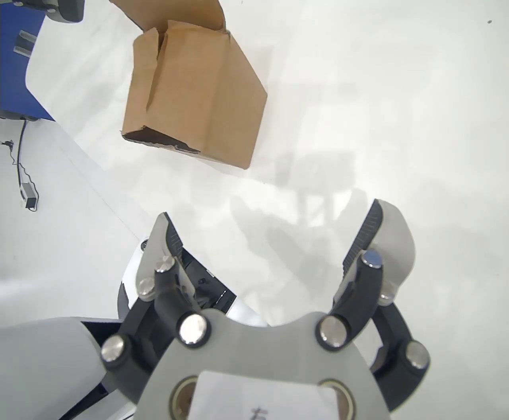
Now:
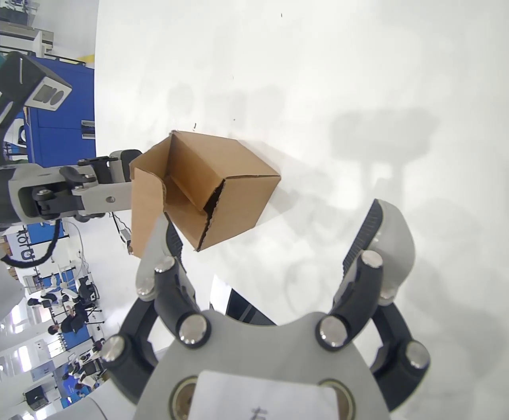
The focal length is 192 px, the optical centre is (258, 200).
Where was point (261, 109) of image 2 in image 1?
[264, 38]
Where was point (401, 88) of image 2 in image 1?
[398, 52]
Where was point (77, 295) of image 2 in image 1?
out of view
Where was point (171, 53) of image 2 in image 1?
out of view
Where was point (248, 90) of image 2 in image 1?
[255, 17]
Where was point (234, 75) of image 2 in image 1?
[245, 0]
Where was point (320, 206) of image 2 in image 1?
[300, 147]
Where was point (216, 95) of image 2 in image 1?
hidden
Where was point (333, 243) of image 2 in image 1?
[303, 186]
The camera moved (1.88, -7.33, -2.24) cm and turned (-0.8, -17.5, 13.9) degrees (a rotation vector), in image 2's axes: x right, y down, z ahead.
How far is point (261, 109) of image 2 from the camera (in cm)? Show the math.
Match in image 1: (264, 38)
Lens distortion: too large to triangulate
Depth ≈ 20.6 cm
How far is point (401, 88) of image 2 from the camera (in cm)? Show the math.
Match in image 1: (398, 52)
Lens distortion: too large to triangulate
Depth ≈ 13.6 cm
